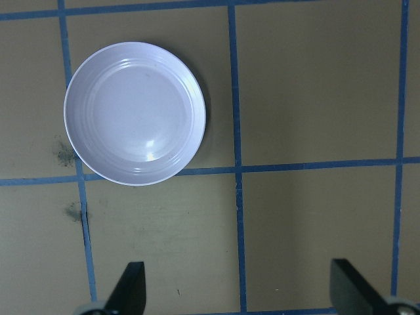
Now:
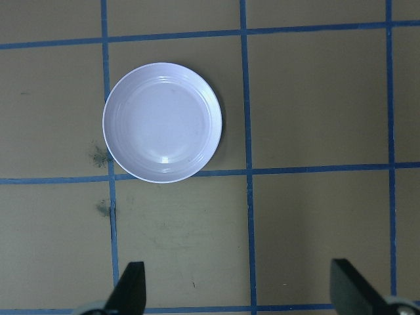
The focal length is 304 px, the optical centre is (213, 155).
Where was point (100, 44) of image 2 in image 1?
[57, 18]
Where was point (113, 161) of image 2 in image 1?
[80, 160]
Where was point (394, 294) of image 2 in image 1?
[395, 294]
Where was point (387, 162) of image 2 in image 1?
[394, 157]
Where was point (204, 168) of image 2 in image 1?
[187, 167]
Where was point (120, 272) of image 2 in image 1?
[96, 280]
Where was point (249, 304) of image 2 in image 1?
[238, 310]
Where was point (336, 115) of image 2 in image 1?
[339, 103]
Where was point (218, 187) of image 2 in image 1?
[203, 187]
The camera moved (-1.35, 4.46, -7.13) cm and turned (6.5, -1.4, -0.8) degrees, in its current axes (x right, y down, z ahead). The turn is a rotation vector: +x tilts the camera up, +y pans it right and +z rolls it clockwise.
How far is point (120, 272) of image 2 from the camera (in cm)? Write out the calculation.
In image 1: (96, 280)
Lens distortion: small
With the camera's turn undone = (96, 280) rotated by (-6.5, 1.4, 0.8) degrees = (96, 319)
Disparity in y = 319 - 272 = 47 px
Pixels from centre = 319 - 155 = 164 px
Depth = (focal length · move down - pixels from centre · move ahead) / disparity = (304 · 4.46 - 164 · (-7.13)) / 47 = (1355.84 - (-1169.32)) / 47 = 2525.16 / 47 = 53.7 cm
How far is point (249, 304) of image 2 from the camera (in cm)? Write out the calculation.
In image 1: (238, 310)
Lens distortion: small
With the camera's turn undone = (238, 310) rotated by (-6.5, 1.4, 0.8) degrees = (245, 357)
Disparity in y = 357 - 304 = 53 px
Pixels from centre = 357 - 155 = 202 px
Depth = (focal length · move down - pixels from centre · move ahead) / disparity = (304 · 4.46 - 202 · (-7.13)) / 53 = (1355.84 - (-1440.26)) / 53 = 2796.1 / 53 = 52.8 cm
